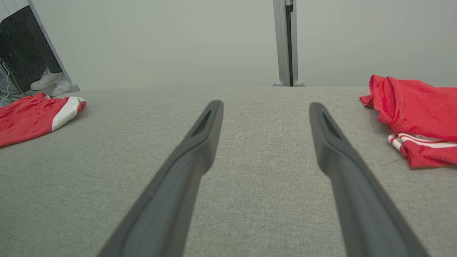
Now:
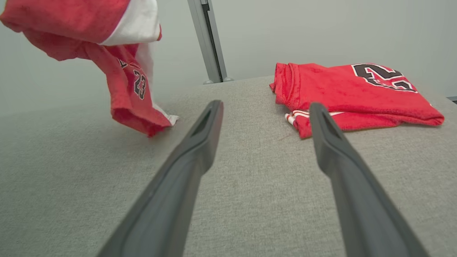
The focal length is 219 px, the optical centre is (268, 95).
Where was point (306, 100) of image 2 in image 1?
[416, 124]
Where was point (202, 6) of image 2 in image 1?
[286, 7]
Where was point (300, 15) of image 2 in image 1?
[390, 22]
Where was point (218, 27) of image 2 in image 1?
[297, 29]
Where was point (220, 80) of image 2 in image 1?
[291, 83]
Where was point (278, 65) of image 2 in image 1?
[374, 77]
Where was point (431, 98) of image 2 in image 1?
out of view
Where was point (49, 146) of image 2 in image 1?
[146, 125]
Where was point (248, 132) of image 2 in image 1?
hidden
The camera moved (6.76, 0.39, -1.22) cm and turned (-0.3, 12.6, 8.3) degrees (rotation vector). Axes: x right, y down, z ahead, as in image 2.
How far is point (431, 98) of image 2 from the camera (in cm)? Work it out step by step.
Same point in image 1: out of view, so can't triangulate
Estimated depth ≈ 33.7 cm
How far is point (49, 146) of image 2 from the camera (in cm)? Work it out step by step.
Same point in image 1: (146, 125)
Lens distortion: too large to triangulate
Estimated depth ≈ 31.3 cm
